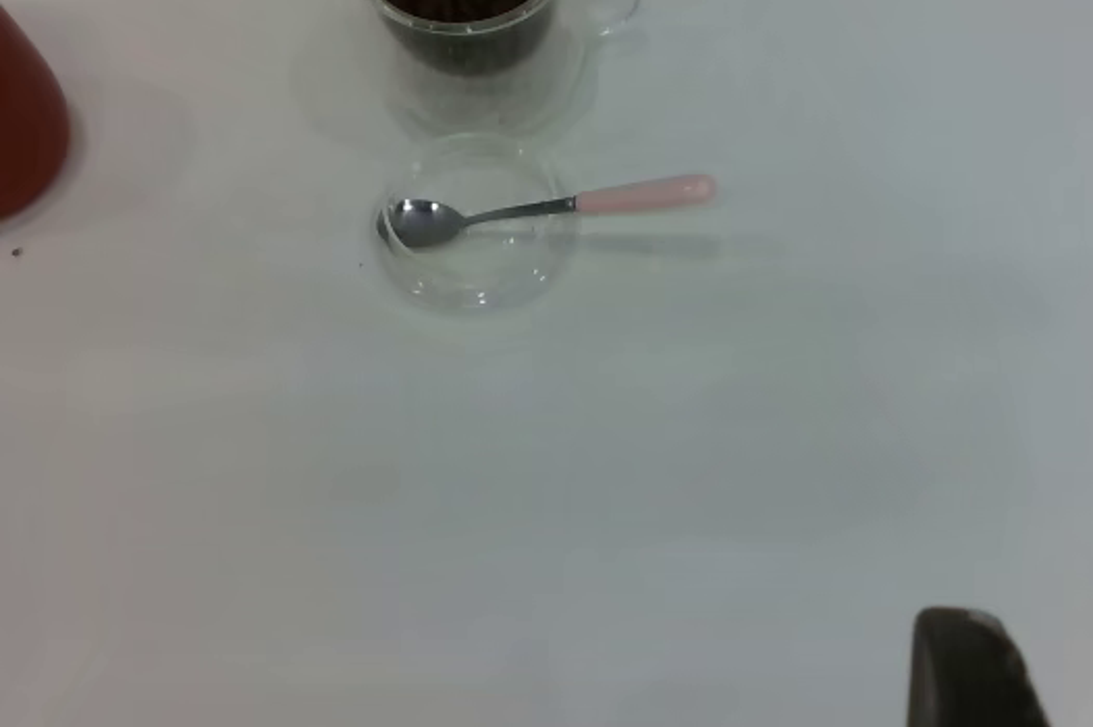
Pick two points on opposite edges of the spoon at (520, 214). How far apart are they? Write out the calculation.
True span: about 14.5 cm
Edges: (378, 227), (710, 198)
Apparent span = sqrt((710 - 378)^2 + (227 - 198)^2) = 333 px
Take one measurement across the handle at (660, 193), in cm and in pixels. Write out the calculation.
True span: about 6.3 cm
Edges: (576, 204), (716, 186)
Apparent span = sqrt((716 - 576)^2 + (204 - 186)^2) = 141 px
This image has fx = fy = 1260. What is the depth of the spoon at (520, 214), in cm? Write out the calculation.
Distance = focal length * true span / apparent span = 1260 * 14.5 / 333 = 54.9 cm
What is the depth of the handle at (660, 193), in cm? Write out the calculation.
Distance = focal length * true span / apparent span = 1260 * 6.3 / 141 = 56.3 cm
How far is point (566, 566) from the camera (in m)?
0.48
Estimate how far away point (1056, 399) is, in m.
0.52
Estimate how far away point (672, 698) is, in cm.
46.1
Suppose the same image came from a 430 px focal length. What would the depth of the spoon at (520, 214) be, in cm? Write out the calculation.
Distance = focal length * true span / apparent span = 430 * 14.5 / 333 = 18.7 cm
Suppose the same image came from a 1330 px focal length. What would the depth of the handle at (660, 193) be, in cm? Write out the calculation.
Distance = focal length * true span / apparent span = 1330 * 6.3 / 141 = 59.4 cm
